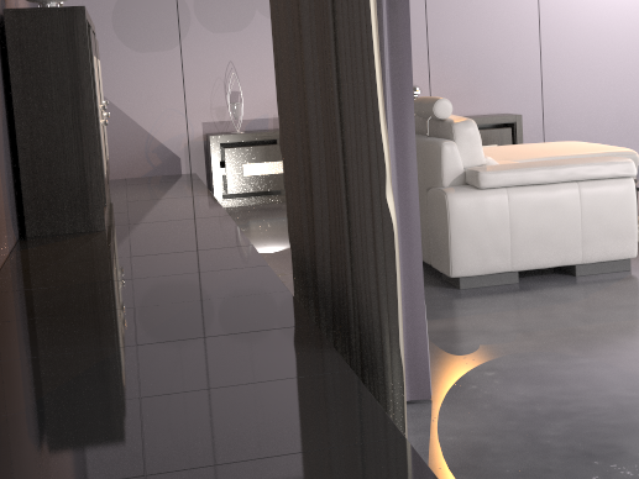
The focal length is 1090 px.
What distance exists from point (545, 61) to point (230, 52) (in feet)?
8.76

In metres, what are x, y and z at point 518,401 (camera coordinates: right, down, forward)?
(0.60, 0.49, 3.28)

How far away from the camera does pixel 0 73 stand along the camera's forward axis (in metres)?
5.24

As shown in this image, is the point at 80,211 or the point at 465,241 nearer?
the point at 465,241

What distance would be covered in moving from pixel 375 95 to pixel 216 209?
3313 mm

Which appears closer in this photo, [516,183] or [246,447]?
[246,447]

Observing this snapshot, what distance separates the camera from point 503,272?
4931 millimetres

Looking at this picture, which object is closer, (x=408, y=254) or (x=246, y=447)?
(x=246, y=447)

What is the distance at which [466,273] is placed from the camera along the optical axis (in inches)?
193

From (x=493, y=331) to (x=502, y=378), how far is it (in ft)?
2.03

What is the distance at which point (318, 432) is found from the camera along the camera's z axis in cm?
225

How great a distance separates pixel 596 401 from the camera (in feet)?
10.5

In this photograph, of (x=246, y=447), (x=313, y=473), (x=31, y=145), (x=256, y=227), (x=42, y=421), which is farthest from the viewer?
(x=256, y=227)

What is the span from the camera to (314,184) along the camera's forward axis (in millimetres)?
3854

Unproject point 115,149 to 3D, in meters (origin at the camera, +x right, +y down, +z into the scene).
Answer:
(-1.57, -0.70, 8.70)

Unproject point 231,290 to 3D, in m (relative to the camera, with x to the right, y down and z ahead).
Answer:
(-0.29, 0.17, 3.76)

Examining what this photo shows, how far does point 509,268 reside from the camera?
493cm

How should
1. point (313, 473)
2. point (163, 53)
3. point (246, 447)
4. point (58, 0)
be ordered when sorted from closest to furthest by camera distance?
point (313, 473), point (246, 447), point (58, 0), point (163, 53)

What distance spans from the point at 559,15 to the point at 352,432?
757 centimetres

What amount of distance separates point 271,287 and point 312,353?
929 millimetres

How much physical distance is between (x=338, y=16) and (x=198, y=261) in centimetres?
152

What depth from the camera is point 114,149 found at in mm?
8698

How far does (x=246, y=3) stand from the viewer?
343 inches
